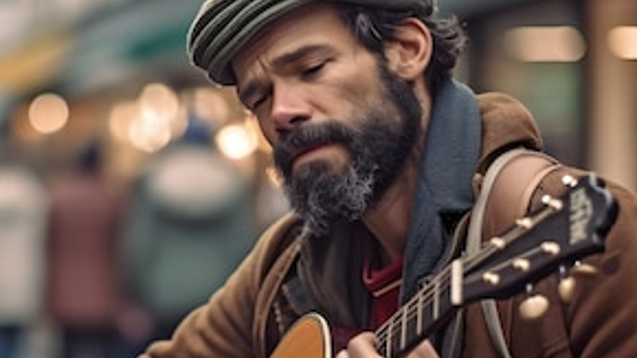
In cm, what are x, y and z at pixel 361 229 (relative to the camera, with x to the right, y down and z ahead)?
(6, 7, 309)

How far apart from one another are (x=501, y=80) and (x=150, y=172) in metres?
4.33

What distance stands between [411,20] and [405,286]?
399mm

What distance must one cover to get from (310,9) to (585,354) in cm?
63

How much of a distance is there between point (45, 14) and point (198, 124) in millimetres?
26307

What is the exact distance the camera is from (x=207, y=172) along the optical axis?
10471mm

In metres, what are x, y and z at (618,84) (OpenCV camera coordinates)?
(1.83, -0.58, 13.28)

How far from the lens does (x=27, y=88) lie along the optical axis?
28.3 m

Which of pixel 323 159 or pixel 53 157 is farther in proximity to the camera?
pixel 53 157

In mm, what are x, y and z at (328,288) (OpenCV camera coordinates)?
(14, 157, 3084)

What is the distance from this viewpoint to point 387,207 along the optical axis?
9.74 feet

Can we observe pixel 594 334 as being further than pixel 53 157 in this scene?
No

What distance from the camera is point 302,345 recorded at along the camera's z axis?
2.99 metres

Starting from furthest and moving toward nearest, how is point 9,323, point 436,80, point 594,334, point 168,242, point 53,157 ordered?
point 53,157 → point 9,323 → point 168,242 → point 436,80 → point 594,334

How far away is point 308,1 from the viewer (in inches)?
113

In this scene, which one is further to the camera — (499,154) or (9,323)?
(9,323)

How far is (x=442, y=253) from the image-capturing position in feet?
9.15

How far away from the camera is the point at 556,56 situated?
13693 mm

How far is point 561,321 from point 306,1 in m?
0.58

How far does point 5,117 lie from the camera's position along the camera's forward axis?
106 ft

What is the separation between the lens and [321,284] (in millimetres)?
3099

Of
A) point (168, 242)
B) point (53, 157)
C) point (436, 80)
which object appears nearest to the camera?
point (436, 80)

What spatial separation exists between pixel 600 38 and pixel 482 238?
1060cm
